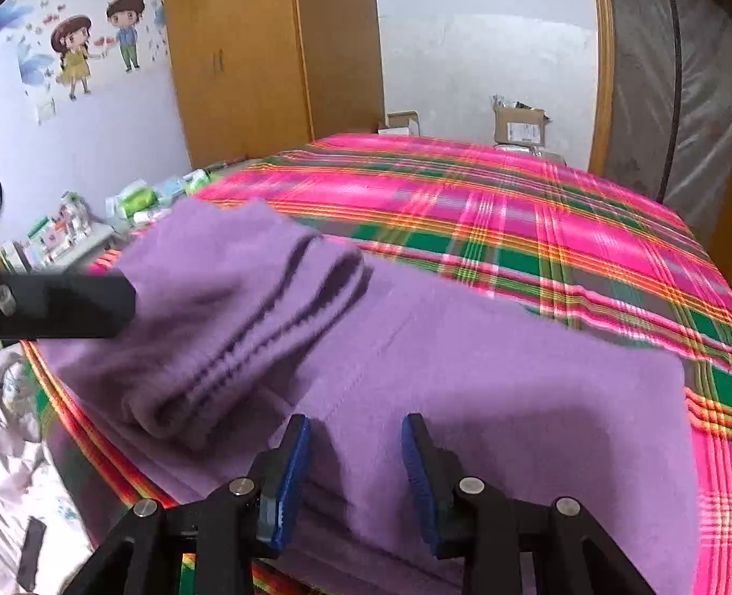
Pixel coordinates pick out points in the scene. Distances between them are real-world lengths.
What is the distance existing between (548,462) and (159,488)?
0.557 feet

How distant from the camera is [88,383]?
4.85 inches

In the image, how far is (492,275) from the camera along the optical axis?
23.0 centimetres

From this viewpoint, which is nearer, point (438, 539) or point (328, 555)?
point (438, 539)

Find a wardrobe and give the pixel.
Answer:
(243, 54)

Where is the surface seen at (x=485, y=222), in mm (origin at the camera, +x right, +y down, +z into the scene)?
(116, -75, 300)

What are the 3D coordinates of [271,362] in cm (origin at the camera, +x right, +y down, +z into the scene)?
(-4.2, 2.9, 14.0)

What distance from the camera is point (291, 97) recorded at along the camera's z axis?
38.57 inches

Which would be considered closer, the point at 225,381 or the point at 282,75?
the point at 225,381

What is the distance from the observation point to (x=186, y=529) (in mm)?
55

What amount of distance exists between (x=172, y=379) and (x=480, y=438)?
0.419 ft

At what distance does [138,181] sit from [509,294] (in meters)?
1.17

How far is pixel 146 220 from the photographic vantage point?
29.61 inches

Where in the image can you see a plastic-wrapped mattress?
(676, 81)

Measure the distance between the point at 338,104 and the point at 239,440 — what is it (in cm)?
129.1

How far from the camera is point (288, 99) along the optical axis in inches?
38.94

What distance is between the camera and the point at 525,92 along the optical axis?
3.410 feet

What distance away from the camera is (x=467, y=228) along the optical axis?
0.29 meters

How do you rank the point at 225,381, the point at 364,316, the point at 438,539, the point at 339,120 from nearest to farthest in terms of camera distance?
1. the point at 438,539
2. the point at 225,381
3. the point at 364,316
4. the point at 339,120
